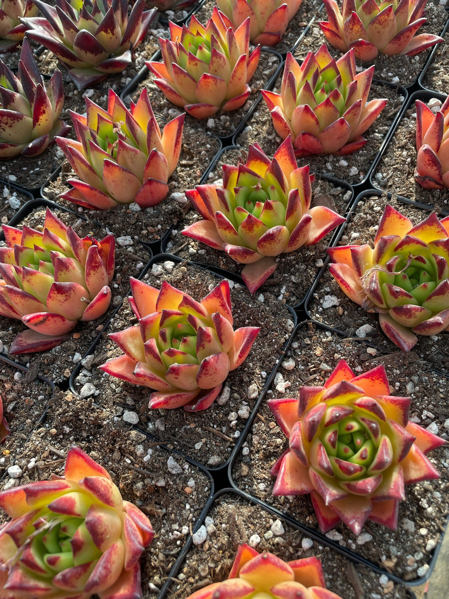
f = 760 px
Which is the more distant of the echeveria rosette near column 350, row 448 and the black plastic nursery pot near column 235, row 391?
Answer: It's the black plastic nursery pot.
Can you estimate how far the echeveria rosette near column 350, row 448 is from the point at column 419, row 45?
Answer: That's roughly 263mm.
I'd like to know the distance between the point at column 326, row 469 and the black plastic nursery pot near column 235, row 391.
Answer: My estimate is 73mm.
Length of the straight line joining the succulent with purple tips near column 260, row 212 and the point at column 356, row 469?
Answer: Straight line: 136mm.
